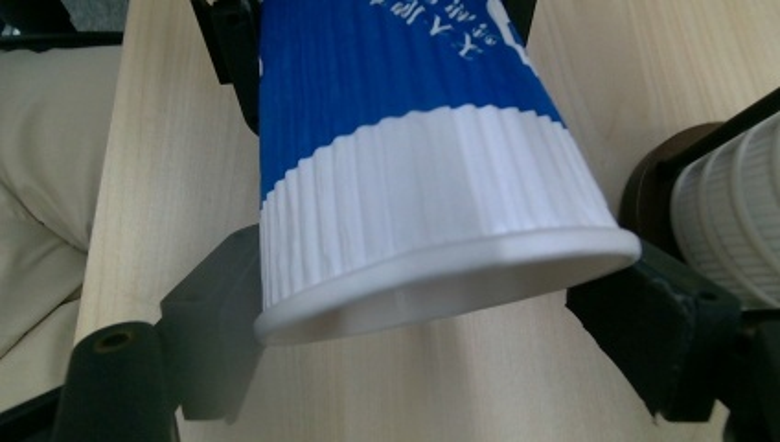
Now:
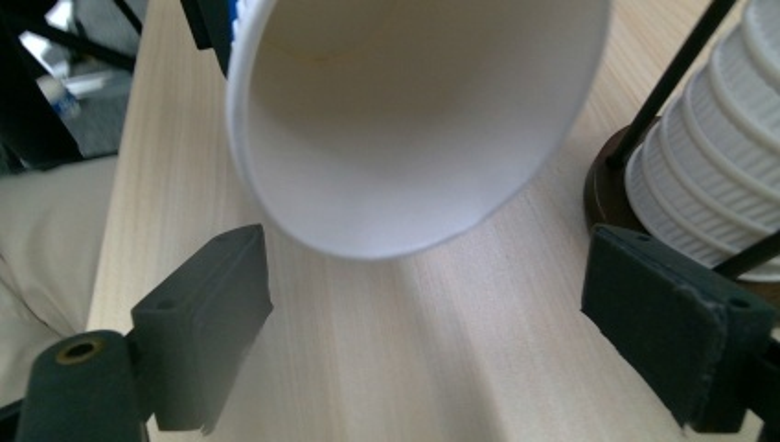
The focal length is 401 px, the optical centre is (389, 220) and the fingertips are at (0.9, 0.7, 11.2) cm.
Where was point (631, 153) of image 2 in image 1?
[688, 165]
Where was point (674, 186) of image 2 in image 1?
[730, 224]
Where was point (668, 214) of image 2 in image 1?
[710, 246]
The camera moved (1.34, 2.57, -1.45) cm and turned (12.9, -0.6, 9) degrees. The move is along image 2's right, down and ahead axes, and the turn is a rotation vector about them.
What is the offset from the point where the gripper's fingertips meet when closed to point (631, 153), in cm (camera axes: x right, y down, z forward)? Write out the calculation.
In image 1: (688, 165)
Lens distortion: small
With the camera's turn undone = (688, 165) rotated by (-12.9, 0.6, -9) degrees = (684, 209)
Parallax in y = 209 - 153 = 56 px
Pixels from centre = 209 - 220 = -11 px
Depth = (focal length · move down - pixels from centre · move ahead) / parallax = (401 · 2.57 - (-11) · (-1.45)) / 56 = (1030.57 - 15.95) / 56 = 1014.62 / 56 = 18.1 cm
Right of the camera = (x - centre x) · depth / focal length = (631 - 389) · 18.1 / 401 = 10.9 cm
Down from the camera = (y - centre y) · depth / focal length = (153 - 220) · 18.1 / 401 = -3.0 cm
Offset = (right, down, depth) - fingertips = (10.9, -3.0, 18.1) - (0.9, 0.7, 11.2) = (10.0, -3.7, 6.9) cm
Between the fingers? no
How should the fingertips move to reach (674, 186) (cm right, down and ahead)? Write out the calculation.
In image 1: (730, 224)
Lens distortion: small
With the camera's turn undone = (730, 224) rotated by (-12.9, 0.6, -9) degrees = (745, 260)
Parallax in y = 260 - 186 = 74 px
Pixels from centre = 260 - 220 = 40 px
Depth = (focal length · move down - pixels from centre · move ahead) / parallax = (401 · 2.57 - 40 · (-1.45)) / 74 = (1030.57 - (-58)) / 74 = 1088.57 / 74 = 14.7 cm
Right of the camera ≈ 10.6 cm
Down from the camera ≈ -1.2 cm
Offset = (right, down, depth) - fingertips = (10.6, -1.2, 14.7) - (0.9, 0.7, 11.2) = (9.7, -1.9, 3.5) cm
Between the fingers? no
